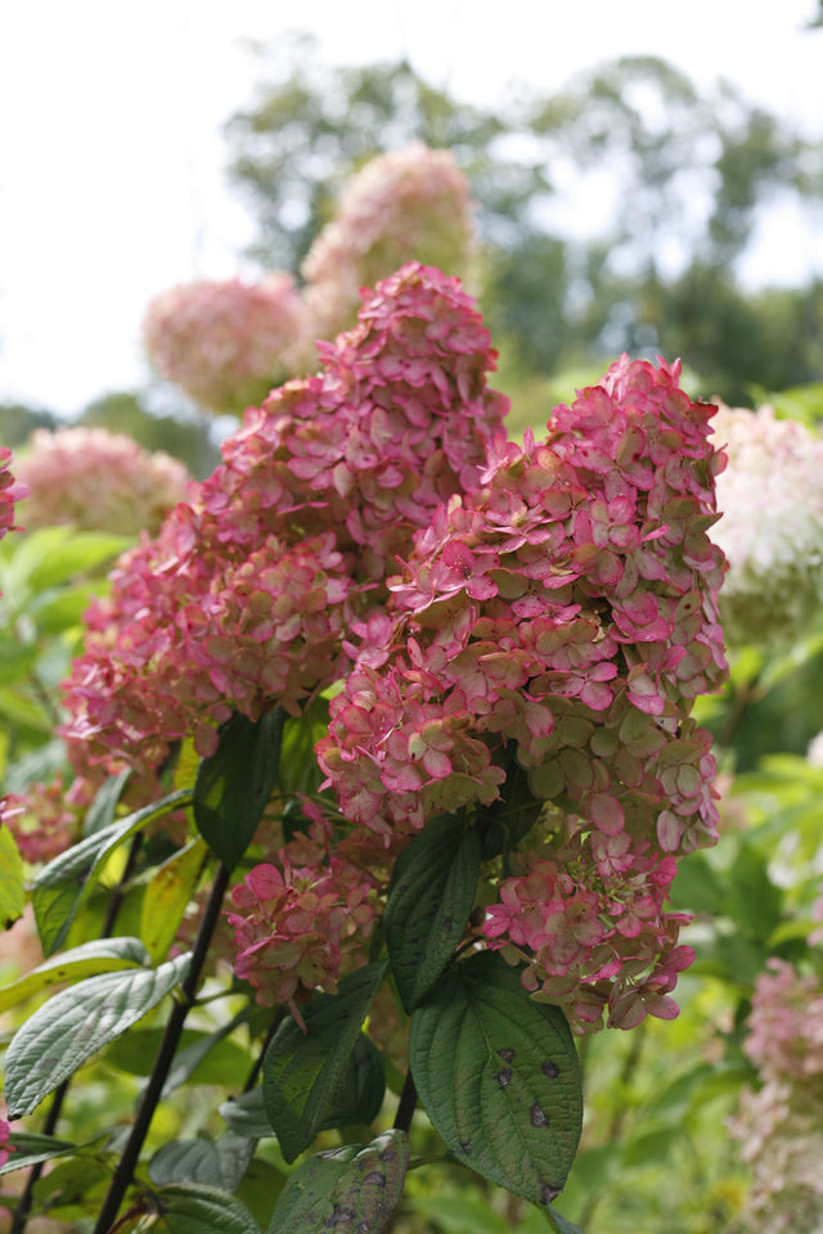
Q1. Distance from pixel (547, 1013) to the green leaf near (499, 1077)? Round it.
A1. ~0.03 m

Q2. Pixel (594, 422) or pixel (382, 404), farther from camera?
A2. pixel (382, 404)

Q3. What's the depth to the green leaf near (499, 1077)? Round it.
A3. ~0.52 m

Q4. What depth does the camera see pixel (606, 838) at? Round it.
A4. ~0.53 m

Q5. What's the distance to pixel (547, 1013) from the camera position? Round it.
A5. ~0.54 m

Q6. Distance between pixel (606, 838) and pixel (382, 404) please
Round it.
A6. ~0.22 m

